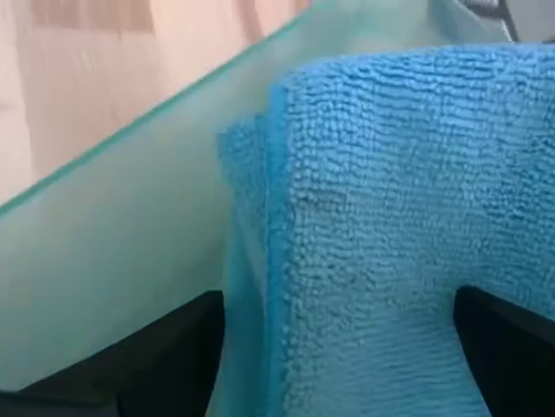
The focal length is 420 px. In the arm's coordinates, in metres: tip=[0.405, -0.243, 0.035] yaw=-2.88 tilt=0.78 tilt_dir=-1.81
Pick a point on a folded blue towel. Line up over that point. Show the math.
Folded blue towel: pixel (437, 244)
Going straight down, the gripper lands at: (338, 308)
Gap right in the picture ≈ 0.014 m
Gap up in the picture ≈ 0.013 m
Picture right, in the arm's axes = (cos(yaw), sin(yaw)) = (cos(-2.88), sin(-2.88)) = (-0.966, -0.259)
Picture up, in the arm's axes = (-sin(yaw), cos(yaw)) = (0.259, -0.966)
Move = gap right × picture right + gap up × picture up = 0.014 × (-0.966, -0.259) + 0.013 × (0.259, -0.966) = (-0.010, -0.016) m
New position = tip + move = (0.405, -0.243) + (-0.010, -0.016) = (0.395, -0.259) m
Distance to move = √((-0.010)² + (-0.016)²) = 0.019 m
Lined up before the move (within 0.02 m)? 0.019 < 0.02, so yes
